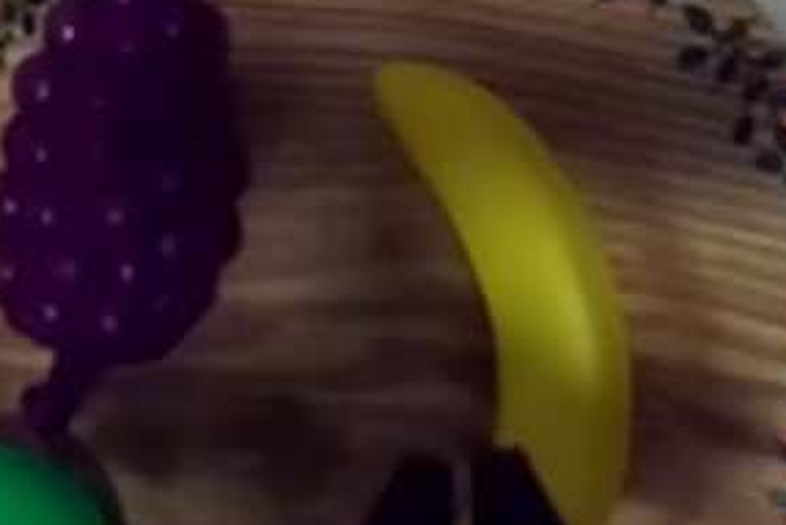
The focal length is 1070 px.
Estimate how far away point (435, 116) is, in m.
0.245
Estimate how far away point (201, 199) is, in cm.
25.1
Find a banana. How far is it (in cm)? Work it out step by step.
Location: (479, 155)
Opposite edges: (455, 73), (606, 512)
Span in the image = √((606 − 455)² + (512 − 73)²) = 464 px
True span ≈ 10.9 cm
Distance = focal length × true span ÷ span in the image = 1070 × 10.9 ÷ 464 = 25.1 cm
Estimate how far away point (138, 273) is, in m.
0.237
